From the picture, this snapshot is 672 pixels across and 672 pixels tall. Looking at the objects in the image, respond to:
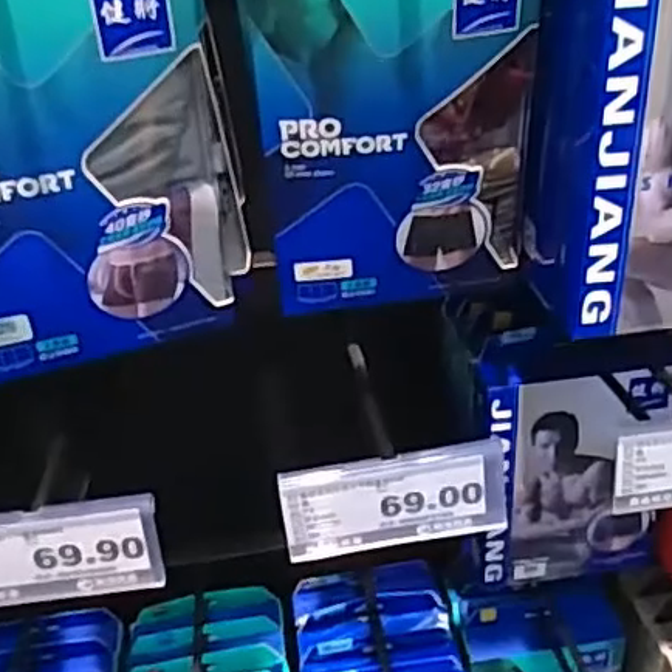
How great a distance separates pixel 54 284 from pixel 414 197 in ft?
0.587

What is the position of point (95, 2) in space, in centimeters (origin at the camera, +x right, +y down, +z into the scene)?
(-9.5, -13.2, 35.1)

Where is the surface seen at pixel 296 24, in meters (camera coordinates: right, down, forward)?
(-0.017, -0.136, 0.388)

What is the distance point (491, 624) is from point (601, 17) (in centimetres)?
53.7

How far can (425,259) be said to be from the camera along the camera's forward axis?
47.6 centimetres

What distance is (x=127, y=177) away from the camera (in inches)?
15.84

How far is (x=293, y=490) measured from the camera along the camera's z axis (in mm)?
392

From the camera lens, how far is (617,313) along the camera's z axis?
0.424 meters

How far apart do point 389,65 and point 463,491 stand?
0.195 metres

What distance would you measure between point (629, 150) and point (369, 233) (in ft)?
0.454

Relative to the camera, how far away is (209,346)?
718 mm

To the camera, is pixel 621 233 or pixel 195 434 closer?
pixel 621 233

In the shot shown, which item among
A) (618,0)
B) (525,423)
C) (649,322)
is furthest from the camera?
(525,423)

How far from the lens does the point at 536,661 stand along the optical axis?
2.388 ft

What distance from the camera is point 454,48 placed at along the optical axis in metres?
0.399

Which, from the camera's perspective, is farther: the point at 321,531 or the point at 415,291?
the point at 415,291

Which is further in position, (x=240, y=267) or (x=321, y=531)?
(x=240, y=267)

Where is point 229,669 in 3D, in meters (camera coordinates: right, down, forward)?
(-0.084, 0.265, 0.714)

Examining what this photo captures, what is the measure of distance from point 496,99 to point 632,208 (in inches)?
3.35

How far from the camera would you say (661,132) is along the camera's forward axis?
37.8 centimetres

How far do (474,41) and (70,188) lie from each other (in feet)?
0.626

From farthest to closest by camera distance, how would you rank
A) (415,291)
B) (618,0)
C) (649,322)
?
(415,291)
(649,322)
(618,0)

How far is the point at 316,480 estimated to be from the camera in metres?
0.392
